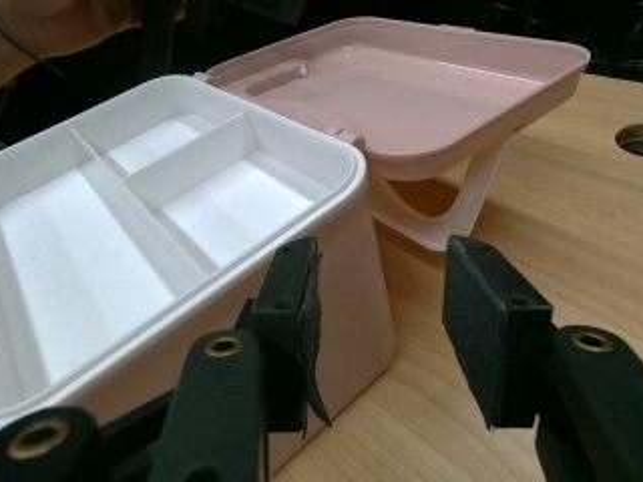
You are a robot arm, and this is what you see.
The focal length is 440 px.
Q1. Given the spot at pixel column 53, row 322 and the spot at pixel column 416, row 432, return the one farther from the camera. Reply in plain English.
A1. The spot at pixel column 416, row 432 is the more distant one.

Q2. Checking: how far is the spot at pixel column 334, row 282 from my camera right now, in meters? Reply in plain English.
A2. That's 0.185 m.

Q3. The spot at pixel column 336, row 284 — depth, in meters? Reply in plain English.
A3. Roughly 0.186 m from the viewpoint.

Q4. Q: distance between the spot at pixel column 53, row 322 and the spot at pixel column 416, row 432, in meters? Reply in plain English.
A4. Roughly 0.176 m.

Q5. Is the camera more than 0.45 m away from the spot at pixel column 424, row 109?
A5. no

